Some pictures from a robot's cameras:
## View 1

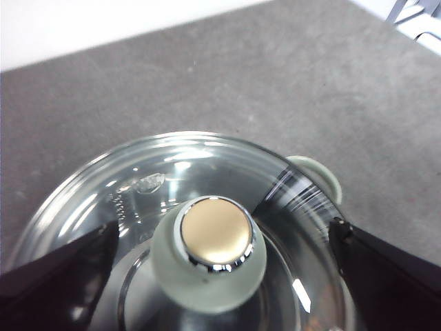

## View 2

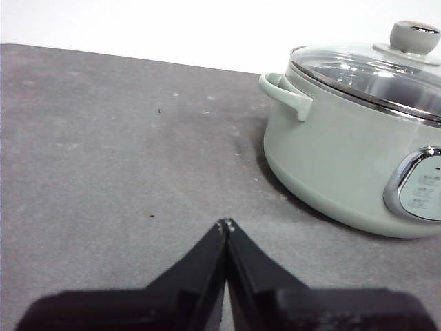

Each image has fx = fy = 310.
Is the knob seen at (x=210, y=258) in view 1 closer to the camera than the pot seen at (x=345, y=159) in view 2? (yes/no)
Yes
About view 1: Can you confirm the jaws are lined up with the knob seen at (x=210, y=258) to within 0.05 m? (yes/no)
Yes
